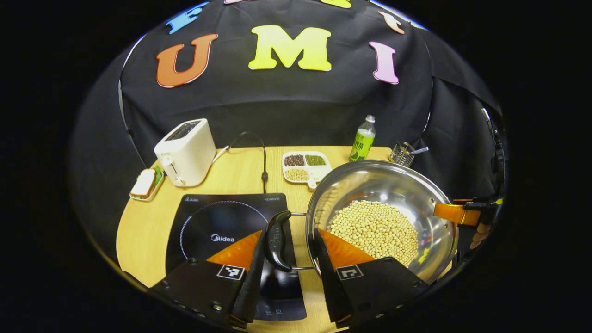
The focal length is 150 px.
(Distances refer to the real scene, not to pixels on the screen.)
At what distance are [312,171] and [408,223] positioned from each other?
304mm

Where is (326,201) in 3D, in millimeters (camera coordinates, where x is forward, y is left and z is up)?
(202, -45, -52)

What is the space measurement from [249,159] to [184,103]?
0.42m

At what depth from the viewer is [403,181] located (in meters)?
0.22

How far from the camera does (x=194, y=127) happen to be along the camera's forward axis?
1.158 ft

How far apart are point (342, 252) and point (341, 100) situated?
2.114ft

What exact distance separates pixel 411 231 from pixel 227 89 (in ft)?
2.43

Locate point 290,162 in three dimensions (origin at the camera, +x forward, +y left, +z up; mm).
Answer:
(465, 12, 25)

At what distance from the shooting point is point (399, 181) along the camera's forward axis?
226 millimetres

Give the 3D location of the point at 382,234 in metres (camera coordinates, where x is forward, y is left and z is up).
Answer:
(0.184, -0.139, -0.117)

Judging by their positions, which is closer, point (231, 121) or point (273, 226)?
point (273, 226)

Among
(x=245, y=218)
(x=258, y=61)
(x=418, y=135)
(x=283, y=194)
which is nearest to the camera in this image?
(x=245, y=218)

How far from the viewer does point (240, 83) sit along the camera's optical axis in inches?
18.29

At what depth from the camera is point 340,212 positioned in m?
0.22

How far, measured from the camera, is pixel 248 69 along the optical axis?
43.0cm

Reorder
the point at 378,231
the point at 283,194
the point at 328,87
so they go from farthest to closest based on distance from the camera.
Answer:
the point at 328,87
the point at 283,194
the point at 378,231

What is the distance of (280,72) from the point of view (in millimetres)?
460

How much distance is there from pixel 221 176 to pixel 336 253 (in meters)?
0.41

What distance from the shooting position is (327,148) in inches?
23.00

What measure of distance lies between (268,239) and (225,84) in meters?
0.62

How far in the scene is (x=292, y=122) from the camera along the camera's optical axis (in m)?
0.61

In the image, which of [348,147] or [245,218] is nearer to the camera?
[245,218]

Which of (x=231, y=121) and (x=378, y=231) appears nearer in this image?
(x=378, y=231)
